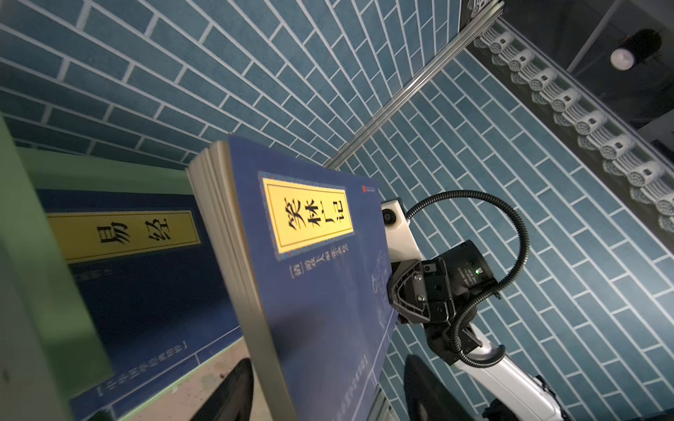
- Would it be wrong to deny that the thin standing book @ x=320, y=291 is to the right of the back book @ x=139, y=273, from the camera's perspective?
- Yes
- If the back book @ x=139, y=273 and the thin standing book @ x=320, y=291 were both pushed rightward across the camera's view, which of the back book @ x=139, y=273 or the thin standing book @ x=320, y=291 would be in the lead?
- The thin standing book
